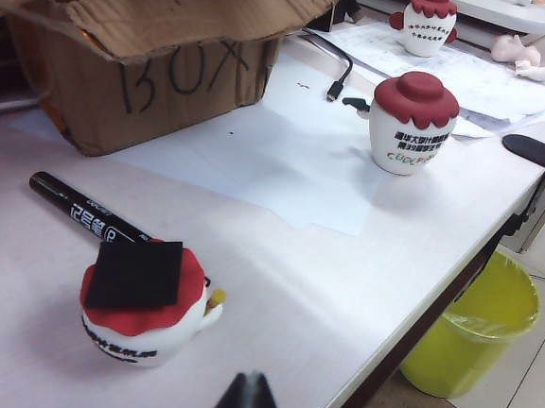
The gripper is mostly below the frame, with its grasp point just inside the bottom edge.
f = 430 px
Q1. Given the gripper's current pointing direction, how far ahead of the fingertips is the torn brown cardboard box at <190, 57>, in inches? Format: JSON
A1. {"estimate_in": 11.3}

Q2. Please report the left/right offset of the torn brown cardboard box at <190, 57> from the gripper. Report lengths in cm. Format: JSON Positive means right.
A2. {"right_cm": -7.4}

